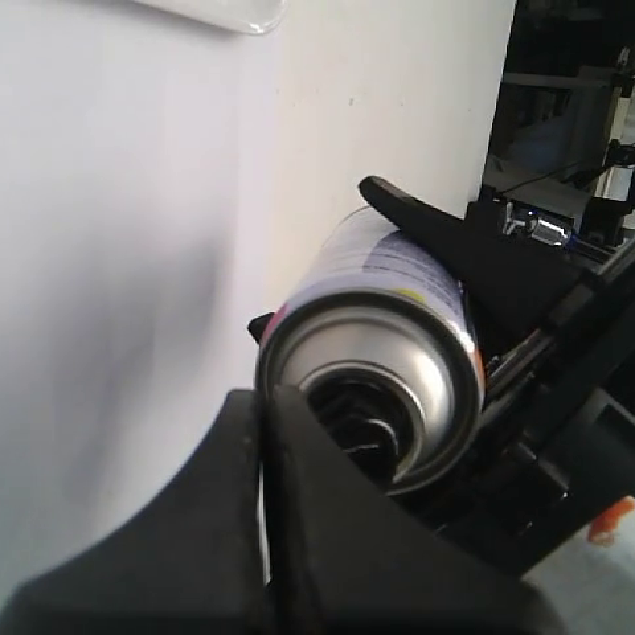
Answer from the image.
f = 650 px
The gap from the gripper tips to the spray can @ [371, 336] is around 46 millimetres.
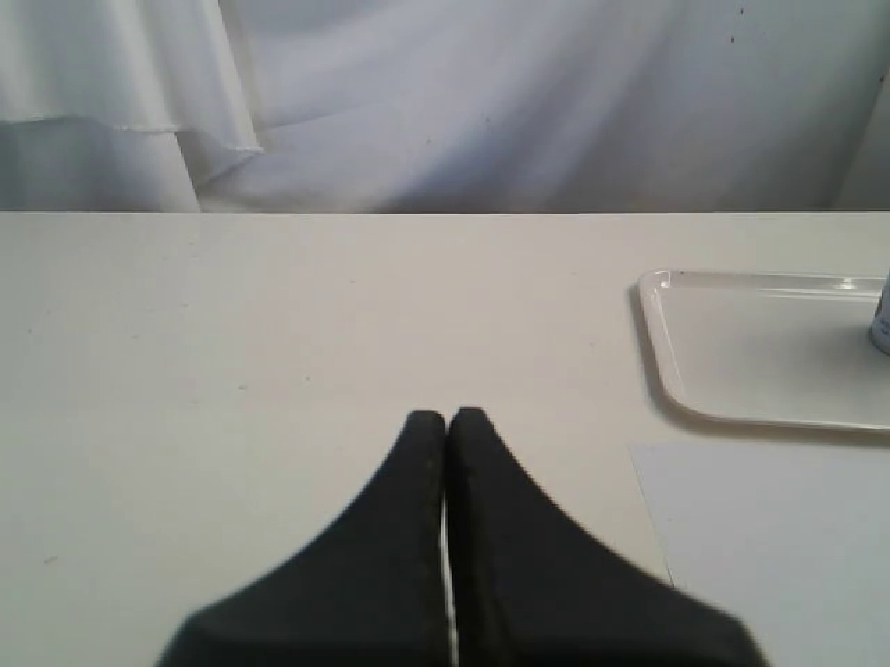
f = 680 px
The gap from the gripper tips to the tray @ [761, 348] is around 430 millimetres.
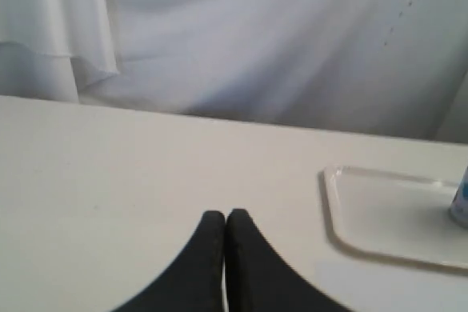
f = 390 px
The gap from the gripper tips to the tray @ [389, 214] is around 436 millimetres.
